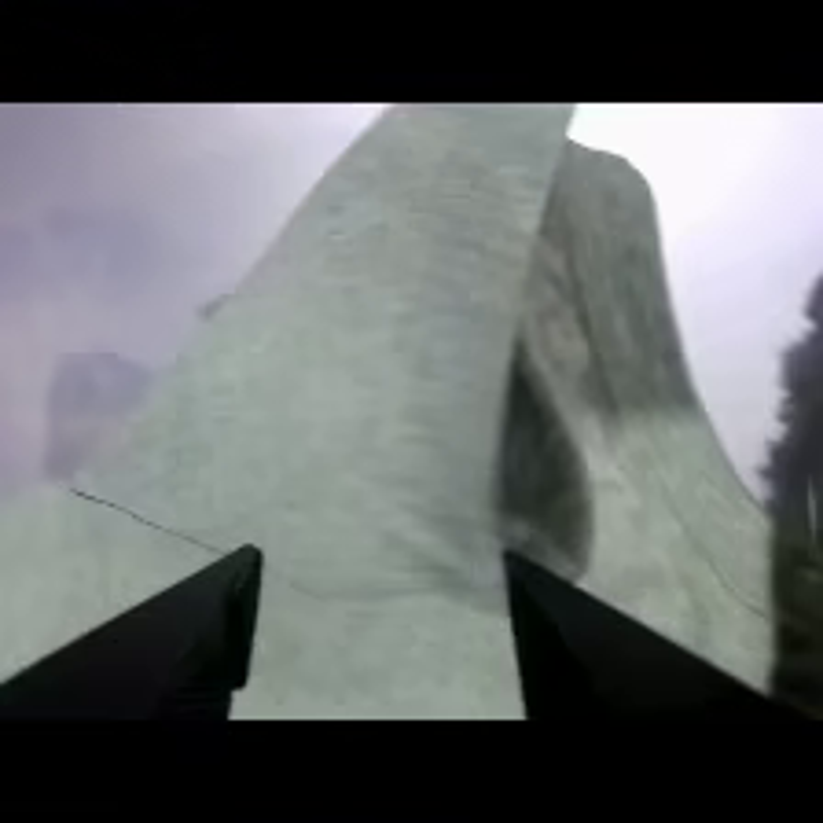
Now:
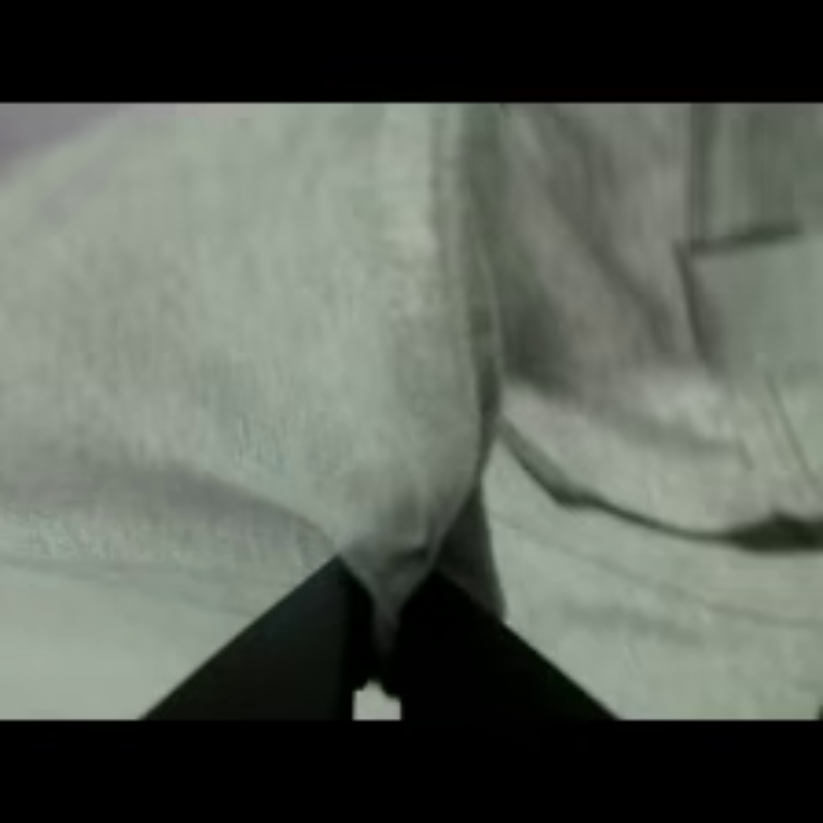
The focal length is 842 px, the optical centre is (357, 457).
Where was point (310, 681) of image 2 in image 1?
on the gripper
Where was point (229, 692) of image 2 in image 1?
on the gripper
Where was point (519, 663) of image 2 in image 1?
on the gripper
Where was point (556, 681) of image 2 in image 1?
on the gripper
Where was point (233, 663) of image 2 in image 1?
on the gripper
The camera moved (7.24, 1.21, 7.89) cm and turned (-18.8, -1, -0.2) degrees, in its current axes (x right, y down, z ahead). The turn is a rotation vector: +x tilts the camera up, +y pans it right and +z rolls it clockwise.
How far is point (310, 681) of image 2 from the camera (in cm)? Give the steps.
Match in image 1: it moves with the camera, so can't triangulate
Depth by eye ~ 10.8 cm
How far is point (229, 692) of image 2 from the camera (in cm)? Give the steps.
Match in image 1: it moves with the camera, so can't triangulate
Depth by eye ~ 10.2 cm
